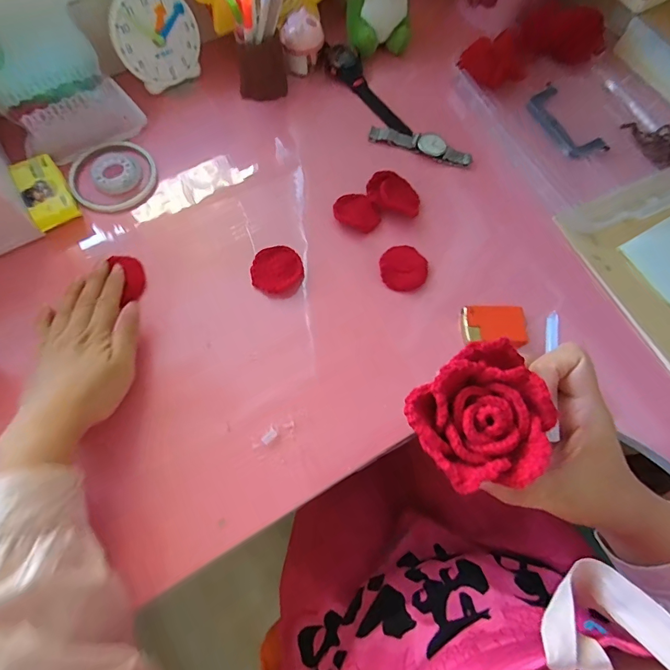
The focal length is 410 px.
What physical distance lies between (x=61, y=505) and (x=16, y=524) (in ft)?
0.088

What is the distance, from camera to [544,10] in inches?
19.84

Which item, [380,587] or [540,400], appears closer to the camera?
[540,400]

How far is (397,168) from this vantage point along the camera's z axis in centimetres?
85.5

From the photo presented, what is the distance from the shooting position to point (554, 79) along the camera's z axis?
20.24 inches

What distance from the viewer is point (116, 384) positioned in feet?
1.111

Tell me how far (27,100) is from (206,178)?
0.203 metres

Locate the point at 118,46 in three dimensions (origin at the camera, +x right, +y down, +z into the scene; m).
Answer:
(-0.228, -0.304, 0.431)

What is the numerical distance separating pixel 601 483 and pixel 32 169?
1.871 feet

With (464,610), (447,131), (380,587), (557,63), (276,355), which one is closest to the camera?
(464,610)

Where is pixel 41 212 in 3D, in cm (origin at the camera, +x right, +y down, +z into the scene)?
(-29.1, -12.1, 40.6)

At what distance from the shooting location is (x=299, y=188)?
0.944 m

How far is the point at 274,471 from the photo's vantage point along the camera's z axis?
2.842ft

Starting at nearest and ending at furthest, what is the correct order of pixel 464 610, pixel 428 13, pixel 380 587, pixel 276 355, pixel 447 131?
pixel 464 610 < pixel 380 587 < pixel 428 13 < pixel 447 131 < pixel 276 355

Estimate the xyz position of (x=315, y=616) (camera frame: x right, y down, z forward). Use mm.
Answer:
(-22, 319, 463)

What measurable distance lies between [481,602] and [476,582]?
2.0cm

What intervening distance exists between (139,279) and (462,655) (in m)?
0.427

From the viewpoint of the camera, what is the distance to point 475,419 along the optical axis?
0.730 ft

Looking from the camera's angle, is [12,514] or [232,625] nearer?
[12,514]

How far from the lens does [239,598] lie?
3.253 feet

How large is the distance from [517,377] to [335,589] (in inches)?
15.34

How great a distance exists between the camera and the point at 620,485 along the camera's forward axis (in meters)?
0.262

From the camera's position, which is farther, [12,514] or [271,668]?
[271,668]
